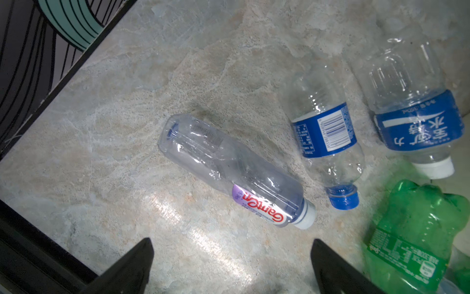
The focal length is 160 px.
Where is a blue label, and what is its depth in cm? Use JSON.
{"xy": [323, 132], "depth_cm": 16.6}
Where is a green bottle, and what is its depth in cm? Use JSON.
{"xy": [408, 245], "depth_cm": 17.8}
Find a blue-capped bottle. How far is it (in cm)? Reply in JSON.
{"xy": [312, 99], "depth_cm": 16.7}
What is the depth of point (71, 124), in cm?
19.7
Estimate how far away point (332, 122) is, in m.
0.163
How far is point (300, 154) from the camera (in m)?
0.219
